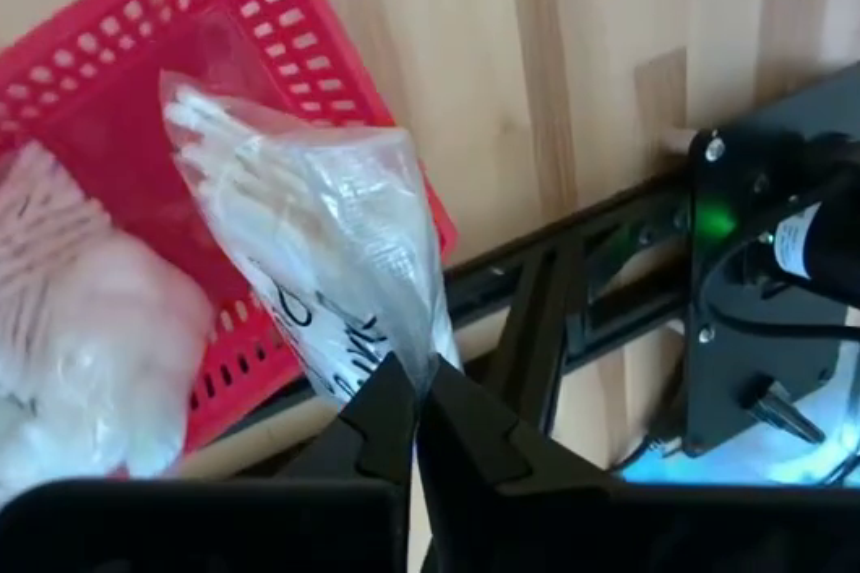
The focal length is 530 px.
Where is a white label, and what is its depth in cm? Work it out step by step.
Pixel: (791, 234)
Endpoints: (789, 272), (797, 214)
Apparent span = √((797 - 789)² + (272 - 214)²) = 59 px
Actual span ≈ 2.7 cm
Depth = focal length × actual span / apparent span = 530 × 2.7 / 59 = 24.3 cm
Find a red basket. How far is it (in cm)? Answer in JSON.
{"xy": [65, 91], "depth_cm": 15.1}
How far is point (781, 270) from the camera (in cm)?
25.3
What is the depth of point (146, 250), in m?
0.175
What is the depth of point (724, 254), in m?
0.265
